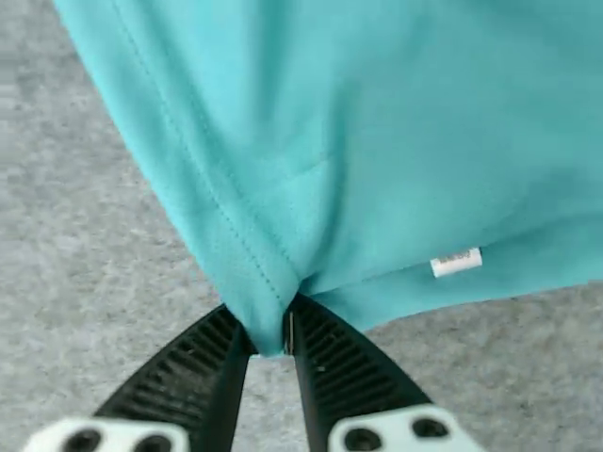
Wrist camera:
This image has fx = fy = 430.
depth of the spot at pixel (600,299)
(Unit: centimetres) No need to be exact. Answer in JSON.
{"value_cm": 14}
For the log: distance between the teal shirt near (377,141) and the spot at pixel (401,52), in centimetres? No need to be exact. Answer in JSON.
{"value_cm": 2}
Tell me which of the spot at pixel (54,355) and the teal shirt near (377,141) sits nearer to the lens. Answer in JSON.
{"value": "teal shirt near (377,141)"}
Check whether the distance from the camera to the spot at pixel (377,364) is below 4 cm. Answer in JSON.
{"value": false}
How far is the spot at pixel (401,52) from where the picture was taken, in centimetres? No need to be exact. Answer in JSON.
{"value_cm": 10}
